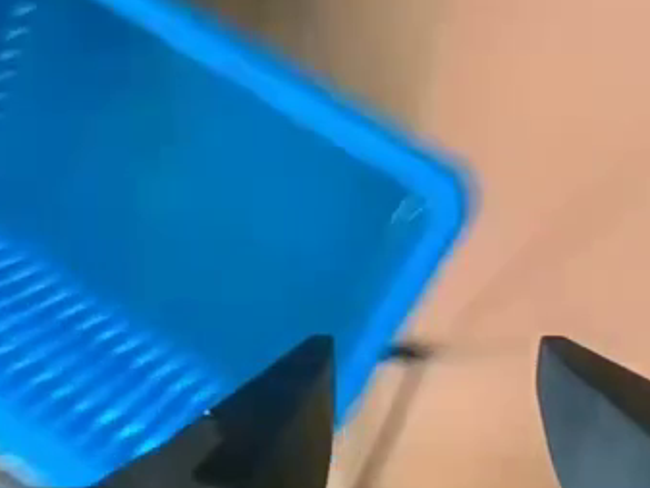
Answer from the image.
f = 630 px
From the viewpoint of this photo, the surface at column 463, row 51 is 31.9 centimetres away.
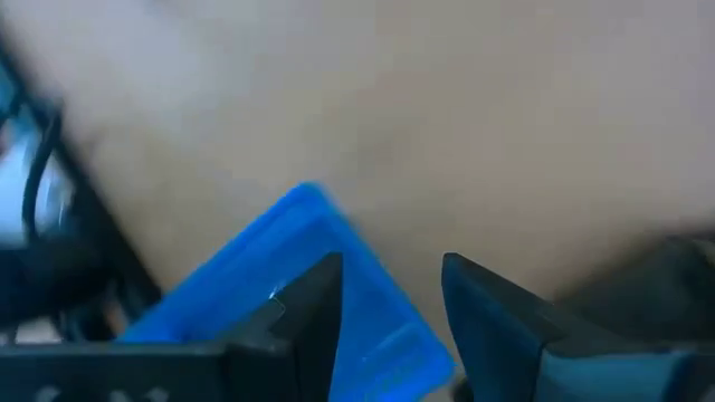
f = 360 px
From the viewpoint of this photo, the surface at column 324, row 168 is 23.8 centimetres away.
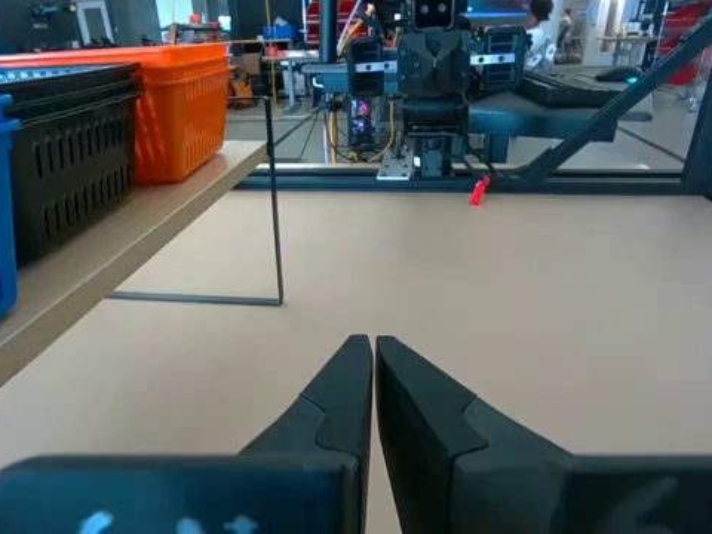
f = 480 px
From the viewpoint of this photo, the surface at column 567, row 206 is 47.4 centimetres away.
